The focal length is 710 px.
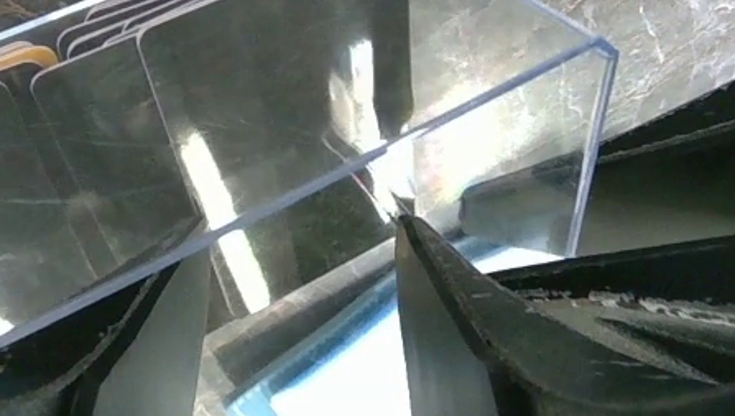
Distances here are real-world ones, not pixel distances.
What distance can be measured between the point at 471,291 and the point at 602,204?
0.204ft

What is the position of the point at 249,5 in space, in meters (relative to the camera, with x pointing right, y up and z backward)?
(-0.023, 0.040, -0.136)

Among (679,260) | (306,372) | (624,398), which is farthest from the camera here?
(306,372)

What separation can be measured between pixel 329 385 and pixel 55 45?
0.14 metres

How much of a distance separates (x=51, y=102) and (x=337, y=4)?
5.9 cm

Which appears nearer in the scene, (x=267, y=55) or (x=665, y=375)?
(x=665, y=375)

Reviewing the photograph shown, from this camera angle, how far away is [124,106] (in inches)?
5.13

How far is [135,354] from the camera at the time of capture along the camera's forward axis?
84 millimetres

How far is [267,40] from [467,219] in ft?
0.23

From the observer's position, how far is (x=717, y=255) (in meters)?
0.12

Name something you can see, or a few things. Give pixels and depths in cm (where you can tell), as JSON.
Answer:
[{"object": "credit cards", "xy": [13, 60], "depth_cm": 12.2}, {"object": "clear tray", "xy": [293, 74]}]

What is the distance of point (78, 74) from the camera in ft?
0.41

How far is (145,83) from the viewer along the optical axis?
0.430 ft

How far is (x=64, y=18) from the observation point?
0.12 m

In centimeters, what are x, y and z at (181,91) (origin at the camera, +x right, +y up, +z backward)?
(-3.6, 2.3, -13.4)

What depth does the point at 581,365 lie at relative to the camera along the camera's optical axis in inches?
3.09

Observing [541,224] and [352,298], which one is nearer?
[541,224]

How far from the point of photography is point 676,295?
119 mm
